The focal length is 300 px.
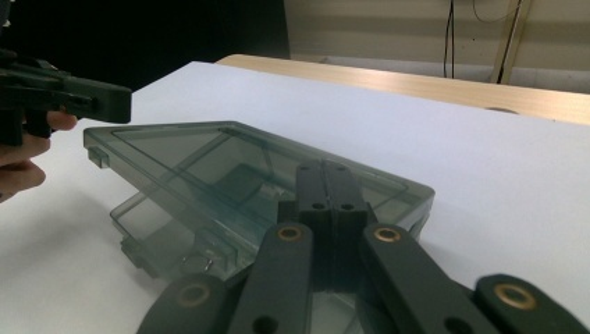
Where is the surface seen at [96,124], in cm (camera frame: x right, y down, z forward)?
(-30.0, -6.4, 45.6)

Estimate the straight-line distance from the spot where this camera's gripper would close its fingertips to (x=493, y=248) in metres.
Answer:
0.157

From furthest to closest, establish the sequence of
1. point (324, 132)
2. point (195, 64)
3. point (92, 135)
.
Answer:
point (195, 64) > point (324, 132) > point (92, 135)

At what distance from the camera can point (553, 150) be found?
10.09 inches

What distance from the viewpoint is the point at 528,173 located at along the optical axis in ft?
0.796

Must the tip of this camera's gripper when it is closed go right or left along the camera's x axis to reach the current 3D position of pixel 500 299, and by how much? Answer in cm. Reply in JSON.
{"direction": "right", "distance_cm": 2.6}

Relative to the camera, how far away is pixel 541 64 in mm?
1219

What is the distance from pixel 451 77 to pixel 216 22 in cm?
105.9

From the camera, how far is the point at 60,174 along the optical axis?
36.9 cm

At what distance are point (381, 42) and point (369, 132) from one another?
1.326 meters

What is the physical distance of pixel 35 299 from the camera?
232 millimetres

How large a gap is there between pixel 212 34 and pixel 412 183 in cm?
103.9

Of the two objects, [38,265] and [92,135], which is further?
[38,265]

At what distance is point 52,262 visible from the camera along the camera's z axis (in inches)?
10.16

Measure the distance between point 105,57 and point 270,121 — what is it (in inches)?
27.50

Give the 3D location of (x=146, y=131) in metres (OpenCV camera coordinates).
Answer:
(-0.121, -0.029, 0.248)

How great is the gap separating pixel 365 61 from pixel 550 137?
1410 millimetres

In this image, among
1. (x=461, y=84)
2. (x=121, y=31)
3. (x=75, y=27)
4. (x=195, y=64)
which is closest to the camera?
(x=461, y=84)

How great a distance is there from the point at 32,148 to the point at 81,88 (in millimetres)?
79

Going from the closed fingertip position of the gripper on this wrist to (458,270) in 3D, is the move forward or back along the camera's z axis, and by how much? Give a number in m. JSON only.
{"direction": "forward", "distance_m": 0.079}

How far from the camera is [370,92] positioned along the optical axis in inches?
15.21

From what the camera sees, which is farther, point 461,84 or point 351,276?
point 461,84

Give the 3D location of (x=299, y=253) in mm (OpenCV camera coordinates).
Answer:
(1, 18, 63)

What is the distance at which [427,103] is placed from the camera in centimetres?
34.6

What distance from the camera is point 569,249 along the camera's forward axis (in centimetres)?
18.9

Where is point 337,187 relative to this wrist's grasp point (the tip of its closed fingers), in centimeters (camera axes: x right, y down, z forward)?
(0.5, 0.0, -1.6)

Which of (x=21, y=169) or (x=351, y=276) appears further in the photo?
(x=21, y=169)
